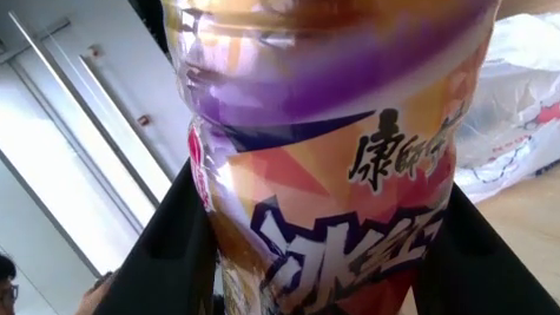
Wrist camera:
the spot at (342,64) depth value (millimeters) = 59
the spot at (125,230) depth from viewpoint (millimeters) = 3085
depth to the spot at (388,264) (millimeters) = 84
measured depth of the spot at (321,284) (millimeters) = 82
3D distance between the spot at (151,111) and the spot at (321,284) (millimeters) = 3363
